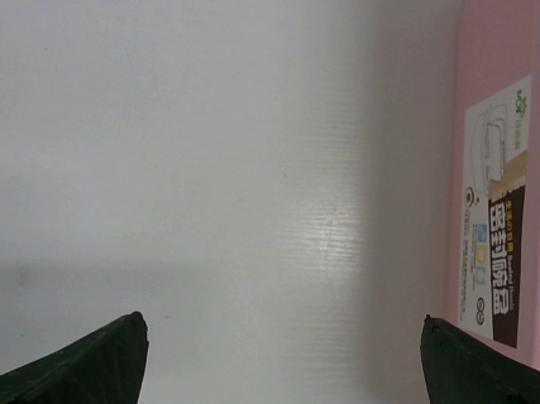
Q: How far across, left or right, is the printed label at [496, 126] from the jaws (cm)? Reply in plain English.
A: To line the gripper up with the printed label at [496, 126], it needs to move 12.2cm right.
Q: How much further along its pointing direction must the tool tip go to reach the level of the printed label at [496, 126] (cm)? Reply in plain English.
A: Ignoring sideways offset, the printed label at [496, 126] is ahead of the fingertips along the tool axis by 17.5cm.
